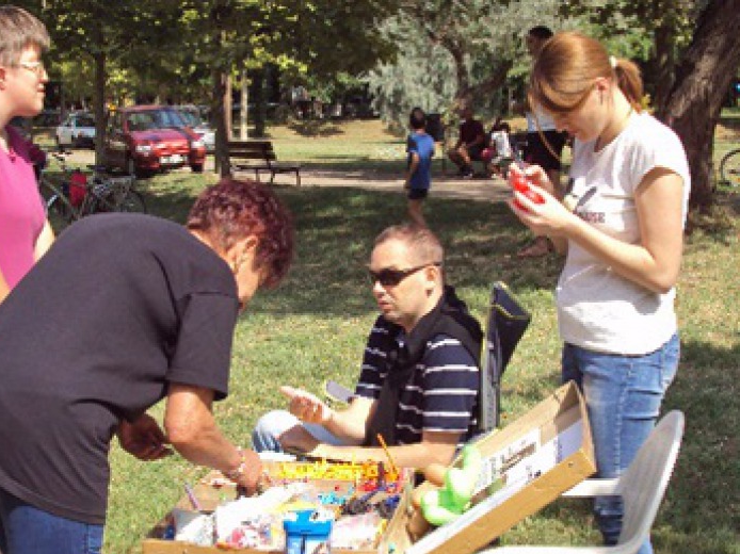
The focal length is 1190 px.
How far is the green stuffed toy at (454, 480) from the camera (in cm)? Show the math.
Edge pixels: (475, 446), (430, 525)
True size ≈ 25.2 cm
Size in pixels = √((475 - 430)² + (525 - 446)²) = 91 px
Distance from the camera = focal length × true size / size in pixels = 1190 × 25.2 / 91 = 329.5 cm
